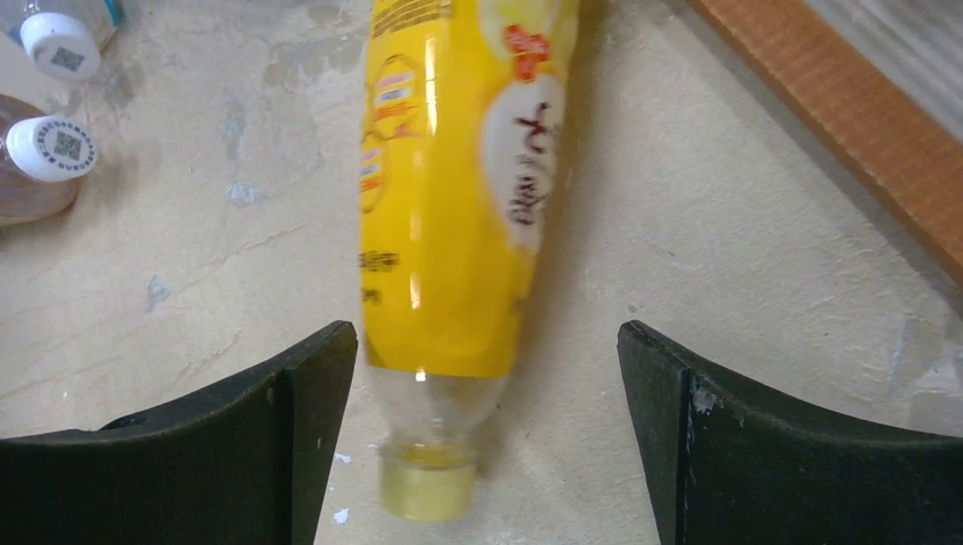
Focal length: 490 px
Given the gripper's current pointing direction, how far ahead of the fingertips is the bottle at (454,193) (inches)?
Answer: Still 0.8 in.
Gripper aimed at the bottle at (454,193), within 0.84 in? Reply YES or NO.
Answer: NO.
